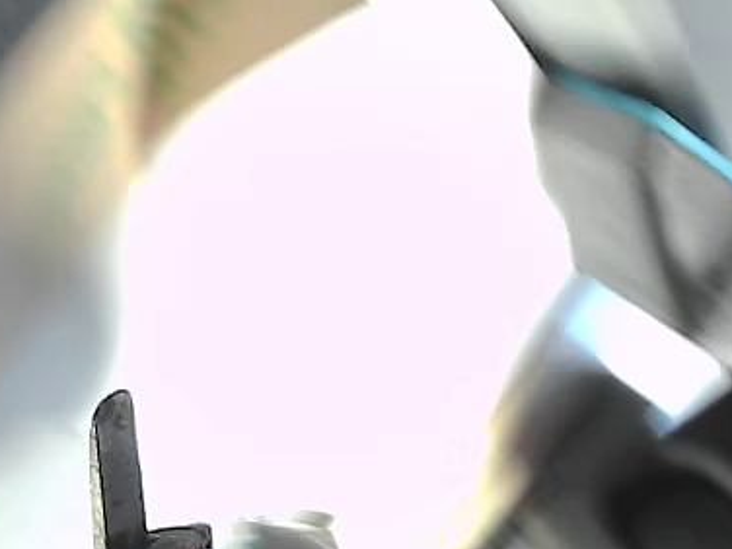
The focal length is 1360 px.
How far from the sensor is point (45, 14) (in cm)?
7.7

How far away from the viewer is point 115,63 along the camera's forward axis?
10.5cm

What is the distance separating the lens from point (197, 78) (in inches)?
4.48

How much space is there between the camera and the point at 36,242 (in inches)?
4.37

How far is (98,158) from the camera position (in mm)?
111

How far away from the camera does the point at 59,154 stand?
10.7cm
